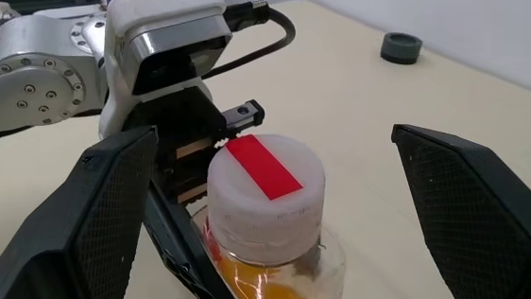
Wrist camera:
- From this vantage point, how far off is the white cap, in cm? Tell me briefly.
- Depth: 11.5cm.
- Let's figure out how wide the white cap is. Answer in cm. Tell me briefly.
- About 3.7cm, judging by the image.
